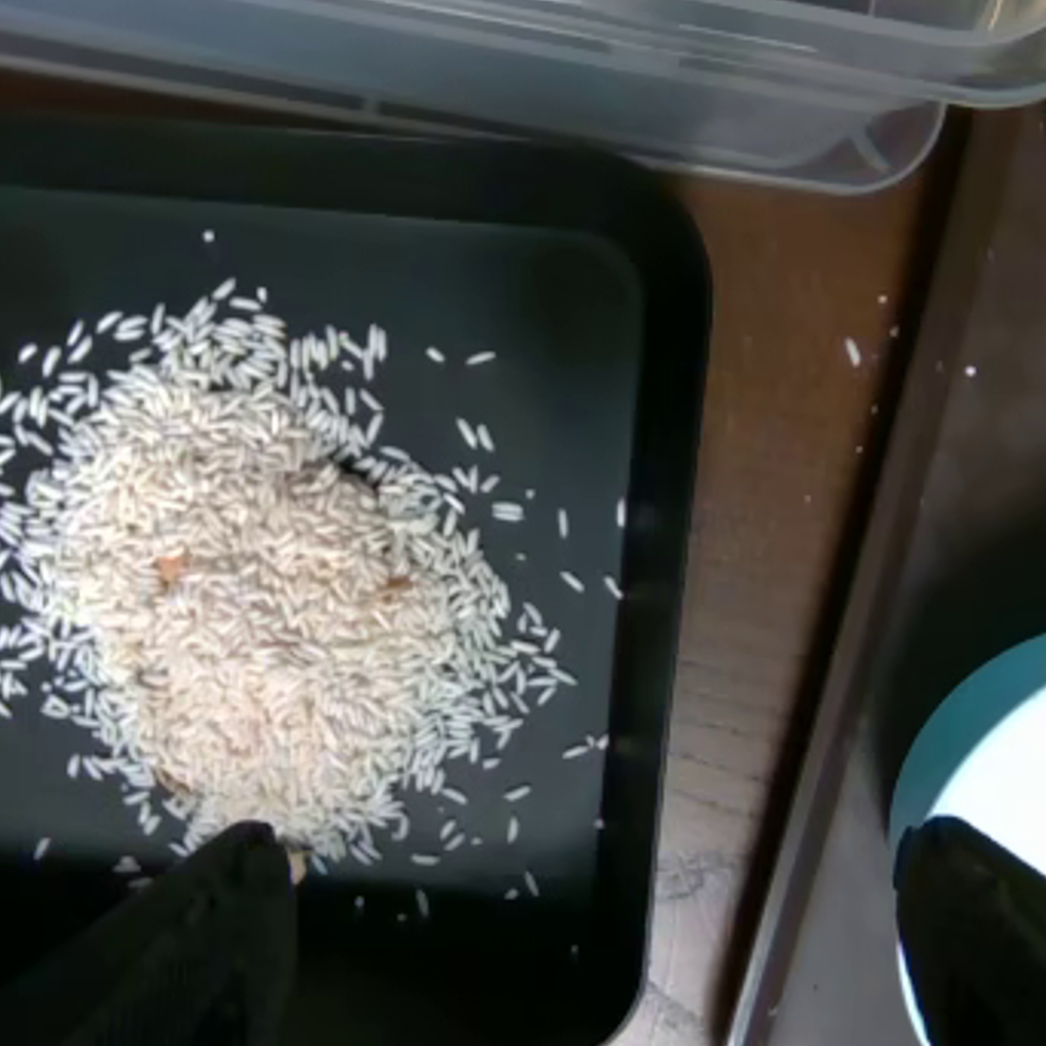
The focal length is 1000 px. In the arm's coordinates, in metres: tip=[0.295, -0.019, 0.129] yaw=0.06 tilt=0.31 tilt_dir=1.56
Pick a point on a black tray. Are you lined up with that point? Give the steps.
Black tray: pixel (1, 227)
Going straight down, the gripper lands at: (572, 582)
Error right in the image ≈ -0.127 m
Error up in the image ≈ 0.079 m
Image right, in the arm's axes = (cos(yaw), sin(yaw)) = (cos(0.06), sin(0.06)) = (0.998, 0.060)
Image up, in the arm's axes = (-sin(yaw), cos(yaw)) = (-0.060, 0.998)
Move = error right × image right + error up × image up = -0.127 × (0.998, 0.060) + 0.079 × (-0.060, 0.998) = (-0.131, 0.071) m
New position = tip + move = (0.295, -0.019) + (-0.131, 0.071) = (0.164, 0.052) m
Length of the move = √((-0.131)² + 0.071²) = 0.149 m
Lined up (within 0.02 m)? 0.149 ≥ 0.02, so no
